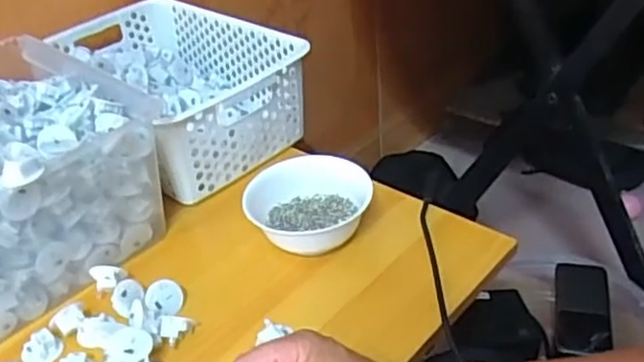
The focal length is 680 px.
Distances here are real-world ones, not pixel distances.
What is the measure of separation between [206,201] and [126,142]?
13.7cm

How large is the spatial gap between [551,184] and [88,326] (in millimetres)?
1049

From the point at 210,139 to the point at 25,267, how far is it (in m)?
0.207

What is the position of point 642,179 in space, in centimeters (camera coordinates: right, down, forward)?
(60.9, 0.0, 130.5)

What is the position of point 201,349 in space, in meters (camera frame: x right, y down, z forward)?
(-0.098, 0.137, 0.540)

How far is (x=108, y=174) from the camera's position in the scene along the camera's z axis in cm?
58.0

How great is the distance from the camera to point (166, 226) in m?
0.666

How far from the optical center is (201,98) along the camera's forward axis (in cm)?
77.8

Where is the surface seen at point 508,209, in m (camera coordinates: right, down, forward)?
(0.346, 0.055, 1.271)

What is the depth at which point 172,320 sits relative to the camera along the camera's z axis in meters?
0.535

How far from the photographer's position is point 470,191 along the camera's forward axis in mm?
1250

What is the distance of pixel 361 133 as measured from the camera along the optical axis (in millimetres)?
1351

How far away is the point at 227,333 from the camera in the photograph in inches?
21.87

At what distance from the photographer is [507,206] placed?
4.204 ft

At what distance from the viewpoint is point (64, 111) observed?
617 millimetres

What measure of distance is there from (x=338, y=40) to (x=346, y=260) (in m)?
0.712
